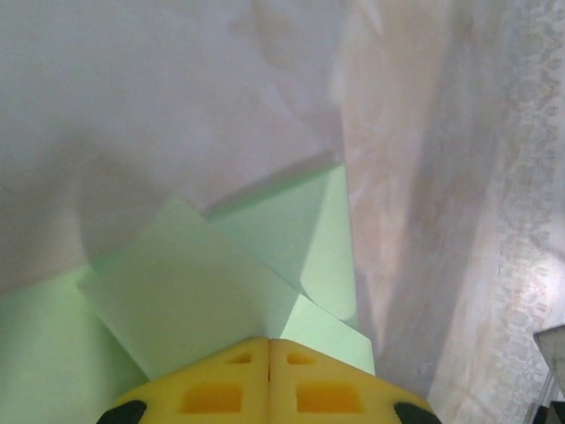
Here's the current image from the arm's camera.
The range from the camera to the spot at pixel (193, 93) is 7.7 cm.
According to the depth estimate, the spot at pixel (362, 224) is 12.9 cm from the camera.
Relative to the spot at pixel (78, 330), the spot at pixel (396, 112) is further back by 7.4 cm.
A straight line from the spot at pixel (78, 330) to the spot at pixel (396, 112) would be 11.6 cm long.
